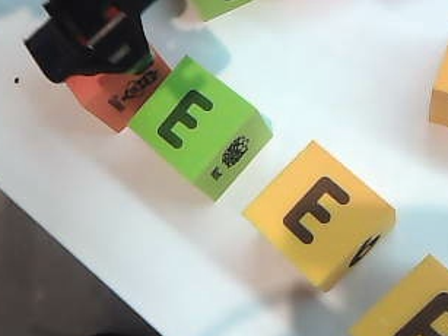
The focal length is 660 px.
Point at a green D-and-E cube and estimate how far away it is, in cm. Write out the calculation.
Pixel: (196, 121)
Edges: (159, 89), (245, 165)
Apparent size = sqrt((245 - 159)^2 + (165 - 89)^2) = 115 px
Real size: about 6.4 cm
Distance from the camera = focal length * real size / apparent size = 660 * 6.4 / 115 = 36.7 cm
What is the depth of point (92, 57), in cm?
27.8
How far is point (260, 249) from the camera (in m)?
0.364
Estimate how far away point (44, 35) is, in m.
0.276
